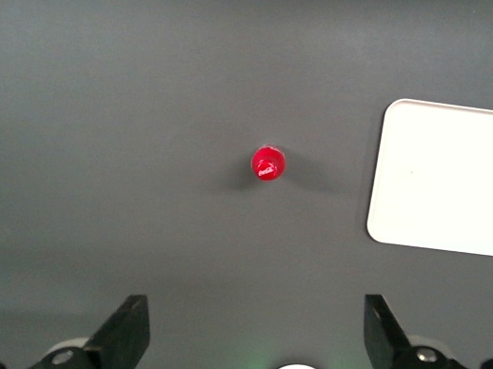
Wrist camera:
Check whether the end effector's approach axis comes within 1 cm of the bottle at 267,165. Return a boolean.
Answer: False
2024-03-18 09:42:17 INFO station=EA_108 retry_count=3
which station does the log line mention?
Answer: EA_108
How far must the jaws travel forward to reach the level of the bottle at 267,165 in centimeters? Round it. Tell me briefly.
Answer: Looks like 34 cm.
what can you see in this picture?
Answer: a small red object with a bit of white lettering sits on a grey surface, with a pale rounded-corner tray on the right, part of a white round thing at the bottom edge and two black gripper fingers at the bottom.
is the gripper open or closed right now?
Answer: it's open
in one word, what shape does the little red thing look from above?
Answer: round
